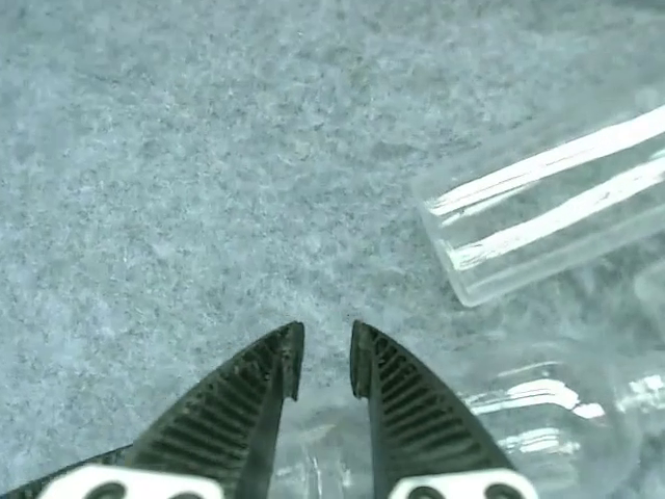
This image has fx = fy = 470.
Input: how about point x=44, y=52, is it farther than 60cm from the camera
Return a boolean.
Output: False
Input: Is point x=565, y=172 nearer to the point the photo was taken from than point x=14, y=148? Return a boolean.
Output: True
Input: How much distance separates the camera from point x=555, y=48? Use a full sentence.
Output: Looking through the camera, point x=555, y=48 is about 15.4cm away.
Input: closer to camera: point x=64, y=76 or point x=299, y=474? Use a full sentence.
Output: Depth-wise, of point x=64, y=76 and point x=299, y=474, the nearer is point x=299, y=474.
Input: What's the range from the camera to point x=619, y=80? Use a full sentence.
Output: The camera sees point x=619, y=80 at a depth of 14.6cm.
